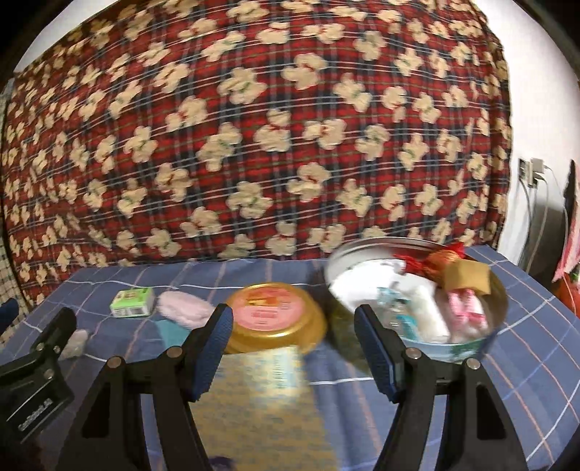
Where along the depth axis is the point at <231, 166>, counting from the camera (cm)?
35.5 centimetres.
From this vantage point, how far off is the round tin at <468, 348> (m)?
0.136 metres.
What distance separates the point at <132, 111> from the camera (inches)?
10.8 inches.
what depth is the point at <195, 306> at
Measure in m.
0.233 metres.
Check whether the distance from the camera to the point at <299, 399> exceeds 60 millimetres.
Yes.
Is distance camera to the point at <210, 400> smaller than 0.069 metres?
No.
